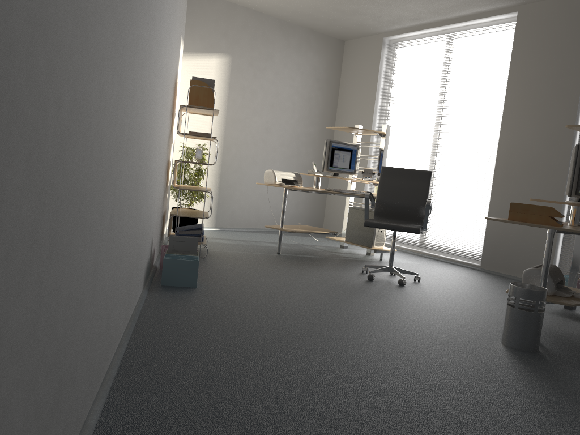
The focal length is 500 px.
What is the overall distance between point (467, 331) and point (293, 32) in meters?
5.30

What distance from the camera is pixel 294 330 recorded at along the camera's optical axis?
9.31ft

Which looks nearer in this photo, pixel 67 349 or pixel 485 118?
pixel 67 349

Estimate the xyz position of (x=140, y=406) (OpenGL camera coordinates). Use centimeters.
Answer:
(-53, -67, -178)

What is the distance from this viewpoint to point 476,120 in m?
6.00

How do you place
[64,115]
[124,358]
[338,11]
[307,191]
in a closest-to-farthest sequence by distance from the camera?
[64,115]
[124,358]
[307,191]
[338,11]

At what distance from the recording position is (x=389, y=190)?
485cm

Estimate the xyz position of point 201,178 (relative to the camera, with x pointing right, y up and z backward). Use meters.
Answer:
(-1.05, 0.46, -6.00)

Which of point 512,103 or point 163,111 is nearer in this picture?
point 163,111

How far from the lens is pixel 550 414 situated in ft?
6.88

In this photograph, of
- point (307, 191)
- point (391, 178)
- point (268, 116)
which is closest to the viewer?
point (391, 178)

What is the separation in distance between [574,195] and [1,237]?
3819mm

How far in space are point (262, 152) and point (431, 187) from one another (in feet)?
7.78

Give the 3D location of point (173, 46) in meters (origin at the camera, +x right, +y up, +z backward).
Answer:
(-0.91, 1.34, -3.93)

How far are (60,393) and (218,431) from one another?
618 millimetres

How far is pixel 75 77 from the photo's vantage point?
1.08m

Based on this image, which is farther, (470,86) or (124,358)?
(470,86)

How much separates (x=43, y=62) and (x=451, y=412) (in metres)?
1.89

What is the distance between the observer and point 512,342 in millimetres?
2955

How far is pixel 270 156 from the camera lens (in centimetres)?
723

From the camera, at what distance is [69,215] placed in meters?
1.15

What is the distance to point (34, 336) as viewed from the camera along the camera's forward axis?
37.9 inches

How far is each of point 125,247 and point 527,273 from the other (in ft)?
8.29
